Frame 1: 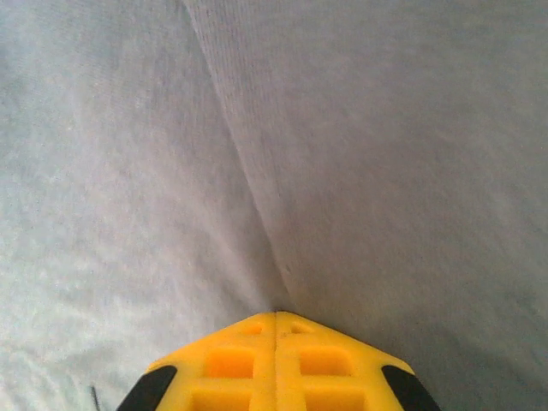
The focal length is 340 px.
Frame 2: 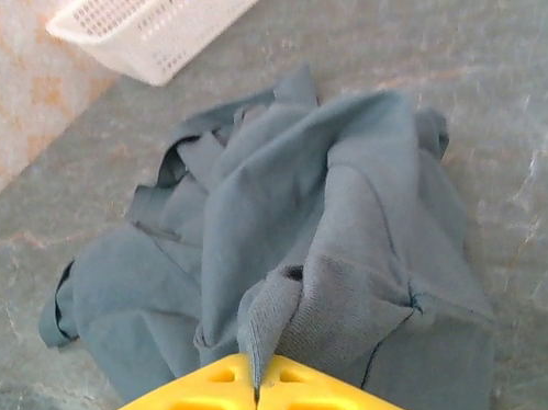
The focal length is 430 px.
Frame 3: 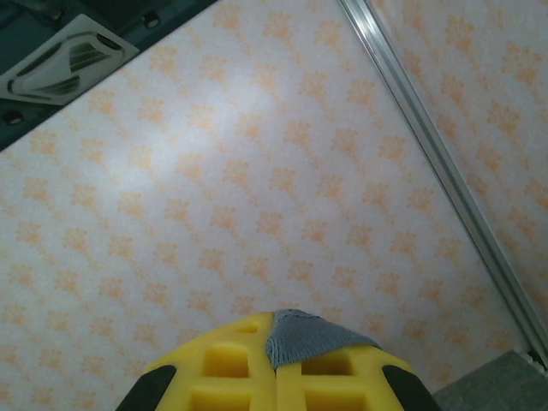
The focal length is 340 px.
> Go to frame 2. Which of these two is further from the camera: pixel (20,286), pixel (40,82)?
pixel (40,82)
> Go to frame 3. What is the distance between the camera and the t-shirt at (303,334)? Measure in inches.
3.0 in
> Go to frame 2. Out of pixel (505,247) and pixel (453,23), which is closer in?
pixel (505,247)
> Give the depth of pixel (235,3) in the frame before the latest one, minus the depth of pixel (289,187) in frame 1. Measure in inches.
20.4 in
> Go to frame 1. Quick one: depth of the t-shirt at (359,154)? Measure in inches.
2.9 in
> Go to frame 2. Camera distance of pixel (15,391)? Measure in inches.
13.7 in
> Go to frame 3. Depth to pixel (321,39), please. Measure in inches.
24.4 in
